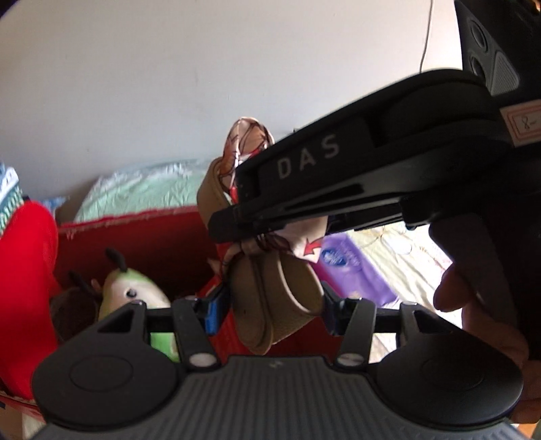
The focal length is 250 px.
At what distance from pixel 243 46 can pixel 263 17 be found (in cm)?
8.3

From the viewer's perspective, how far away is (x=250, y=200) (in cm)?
8.1

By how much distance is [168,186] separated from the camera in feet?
1.679

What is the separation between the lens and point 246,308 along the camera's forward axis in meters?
0.124

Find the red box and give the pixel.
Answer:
(142,234)

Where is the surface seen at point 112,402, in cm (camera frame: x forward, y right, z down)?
(3.6, -3.7, 4.0)

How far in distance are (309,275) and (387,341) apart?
241mm

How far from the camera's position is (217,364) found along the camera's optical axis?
5.9 cm

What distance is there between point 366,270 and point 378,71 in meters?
0.559

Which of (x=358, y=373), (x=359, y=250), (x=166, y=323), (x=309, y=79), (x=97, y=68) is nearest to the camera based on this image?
(x=358, y=373)

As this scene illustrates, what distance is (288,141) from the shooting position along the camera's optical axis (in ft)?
0.229

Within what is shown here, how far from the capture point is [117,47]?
337 millimetres

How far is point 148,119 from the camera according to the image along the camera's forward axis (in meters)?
0.463

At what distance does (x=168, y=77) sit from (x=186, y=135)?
0.467ft

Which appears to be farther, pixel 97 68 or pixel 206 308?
pixel 97 68

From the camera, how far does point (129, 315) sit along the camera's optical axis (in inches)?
3.17

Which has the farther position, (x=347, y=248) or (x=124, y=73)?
(x=124, y=73)

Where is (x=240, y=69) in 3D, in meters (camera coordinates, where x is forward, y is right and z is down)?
(0.463, -0.083, -0.334)
